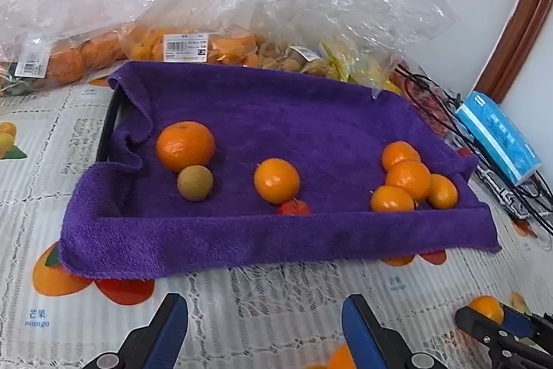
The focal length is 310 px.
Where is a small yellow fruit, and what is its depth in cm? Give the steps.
Position in the image: (195, 182)
Edges: (176, 183), (213, 183)
Apparent span = 213 - 176 = 37 px
Real span ≈ 2.4 cm
Distance from the camera = focal length · real span / apparent span = 310 · 2.4 / 37 = 20.1 cm
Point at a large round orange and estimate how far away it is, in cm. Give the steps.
Position in the image: (184, 143)
Edges: (156, 153), (213, 138)
Apparent span = √((213 - 156)² + (153 - 138)²) = 59 px
Real span ≈ 4.2 cm
Distance from the camera = focal length · real span / apparent span = 310 · 4.2 / 59 = 22.1 cm
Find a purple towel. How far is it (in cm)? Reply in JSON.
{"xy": [130, 225], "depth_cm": 15.0}
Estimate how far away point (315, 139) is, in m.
0.300
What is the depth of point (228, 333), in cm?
16.7
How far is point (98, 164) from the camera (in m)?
0.172
